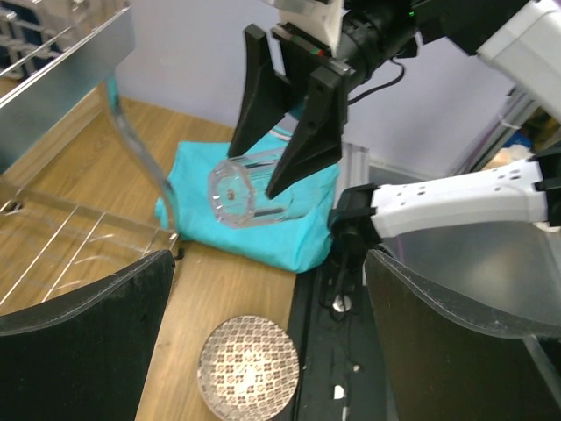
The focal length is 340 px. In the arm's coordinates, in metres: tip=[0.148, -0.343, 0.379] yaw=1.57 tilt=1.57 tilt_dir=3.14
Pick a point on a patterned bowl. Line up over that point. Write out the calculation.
Patterned bowl: at (248, 372)
Spot straight below the gripper: (223, 403)
Error right in the picture ≈ 0.028 m
Error up in the picture ≈ 0.042 m
Picture right, in the arm's axes = (cos(yaw), sin(yaw)) = (cos(1.57), sin(1.57)) = (0.001, 1.000)
Picture up, in the arm's axes = (-sin(yaw), cos(yaw)) = (-1.000, 0.001)
Move = error right · picture right + error up · picture up = 0.028 · (0.001, 1.000) + 0.042 · (-1.000, 0.001) = (-0.042, 0.028) m
Target = tip + move = (0.148, -0.343) + (-0.042, 0.028) = (0.106, -0.315) m
Length of the move = √((-0.042)² + 0.028²) = 0.050 m
Lined up to begin with (within 0.02 m)? 0.050 ≥ 0.02, so no
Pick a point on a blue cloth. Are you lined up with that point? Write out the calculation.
Blue cloth: at (294, 246)
Spot straight below the gripper: (223, 403)
Error right in the picture ≈ 0.092 m
Error up in the picture ≈ 0.241 m
Picture right, in the arm's axes = (cos(yaw), sin(yaw)) = (cos(1.57), sin(1.57)) = (0.001, 1.000)
Picture up, in the arm's axes = (-sin(yaw), cos(yaw)) = (-1.000, 0.001)
Move = error right · picture right + error up · picture up = 0.092 · (0.001, 1.000) + 0.241 · (-1.000, 0.001) = (-0.241, 0.092) m
Target = tip + move = (0.148, -0.343) + (-0.241, 0.092) = (-0.093, -0.251) m
Length of the move = √((-0.241)² + 0.092²) = 0.258 m
Lined up (within 0.02 m)? 0.258 ≥ 0.02, so no
